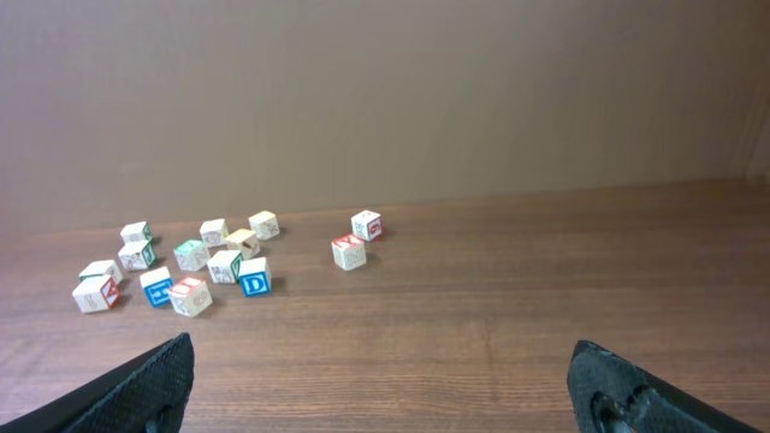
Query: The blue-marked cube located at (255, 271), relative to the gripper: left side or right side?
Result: Left.
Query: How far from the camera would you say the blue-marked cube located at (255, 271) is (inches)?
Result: 17.2 in.
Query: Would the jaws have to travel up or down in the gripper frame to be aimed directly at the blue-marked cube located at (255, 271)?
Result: Down.
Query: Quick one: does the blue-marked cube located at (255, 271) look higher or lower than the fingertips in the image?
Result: Higher.
